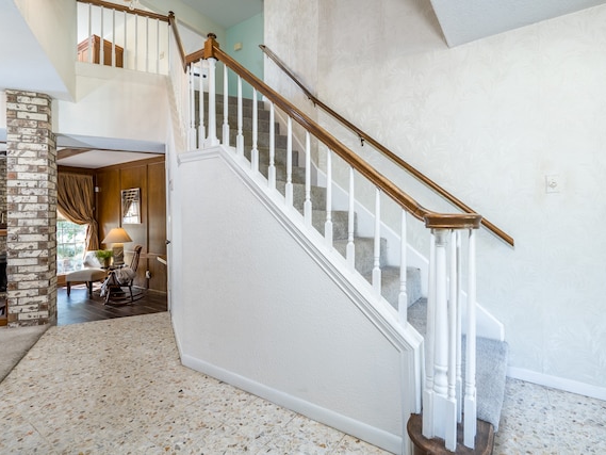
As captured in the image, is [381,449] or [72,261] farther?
[72,261]

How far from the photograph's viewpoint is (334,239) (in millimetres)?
2591

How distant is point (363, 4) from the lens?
299cm

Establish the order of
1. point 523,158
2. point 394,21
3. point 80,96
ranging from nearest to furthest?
point 523,158, point 394,21, point 80,96

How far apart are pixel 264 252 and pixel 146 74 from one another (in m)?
3.23

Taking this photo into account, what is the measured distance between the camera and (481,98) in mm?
2459

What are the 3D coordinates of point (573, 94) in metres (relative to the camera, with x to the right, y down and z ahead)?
(1.66, -0.82, 2.19)

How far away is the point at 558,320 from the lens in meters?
2.28

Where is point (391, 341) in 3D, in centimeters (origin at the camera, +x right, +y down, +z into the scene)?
(42, 54, 167)

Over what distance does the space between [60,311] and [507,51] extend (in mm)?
6143

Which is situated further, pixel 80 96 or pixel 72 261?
pixel 72 261

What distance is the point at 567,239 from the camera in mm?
2241

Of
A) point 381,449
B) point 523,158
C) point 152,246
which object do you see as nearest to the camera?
point 381,449

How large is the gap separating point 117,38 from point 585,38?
21.9ft

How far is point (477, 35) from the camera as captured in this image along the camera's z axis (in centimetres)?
241

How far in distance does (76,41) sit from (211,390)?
3776 mm

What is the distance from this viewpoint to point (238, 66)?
2251 mm

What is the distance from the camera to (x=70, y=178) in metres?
7.71

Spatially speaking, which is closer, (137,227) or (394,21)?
(394,21)

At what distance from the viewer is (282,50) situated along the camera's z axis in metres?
3.86

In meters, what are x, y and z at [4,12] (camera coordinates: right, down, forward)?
(-1.84, -1.33, 2.10)

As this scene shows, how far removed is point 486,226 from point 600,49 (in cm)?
120

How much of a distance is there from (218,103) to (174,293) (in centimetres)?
197
